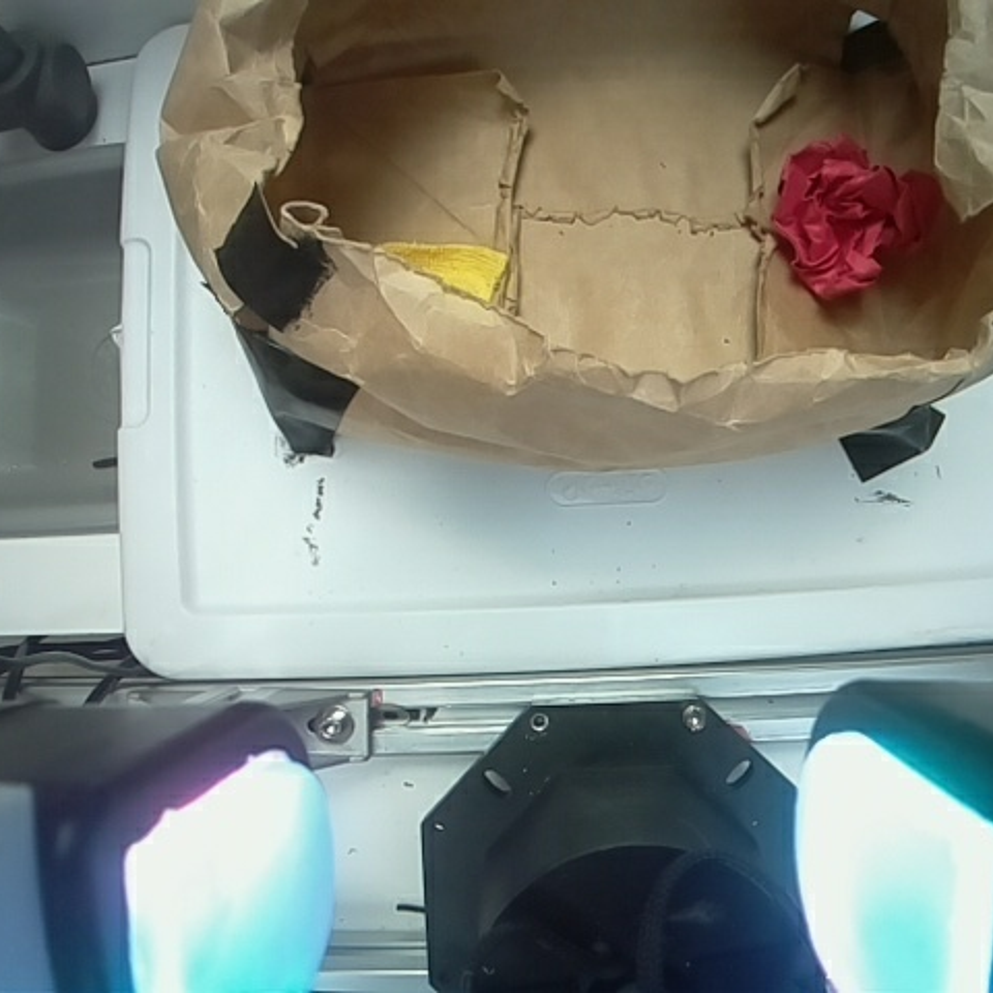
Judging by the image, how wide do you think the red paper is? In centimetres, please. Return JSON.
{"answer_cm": 5.6}
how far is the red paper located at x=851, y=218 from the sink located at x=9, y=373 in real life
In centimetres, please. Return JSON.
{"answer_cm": 40.5}
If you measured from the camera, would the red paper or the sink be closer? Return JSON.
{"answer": "red paper"}
